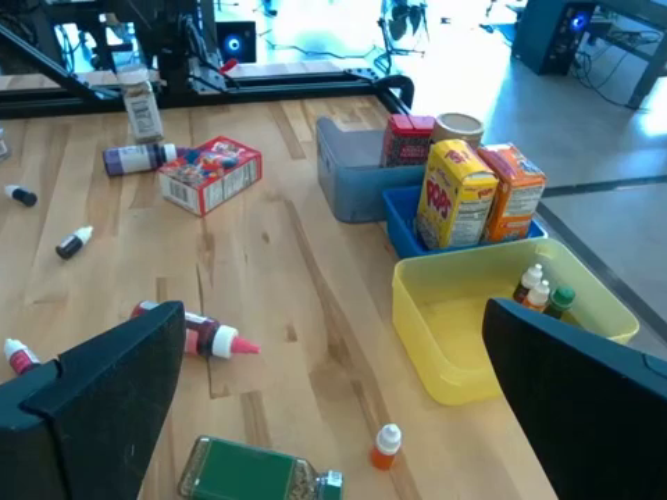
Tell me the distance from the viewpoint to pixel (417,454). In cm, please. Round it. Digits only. 36
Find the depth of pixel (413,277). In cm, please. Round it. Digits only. 44
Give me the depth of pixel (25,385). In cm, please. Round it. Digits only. 6
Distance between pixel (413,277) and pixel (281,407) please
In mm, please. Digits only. 172
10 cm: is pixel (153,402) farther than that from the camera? No
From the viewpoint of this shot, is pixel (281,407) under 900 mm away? Yes
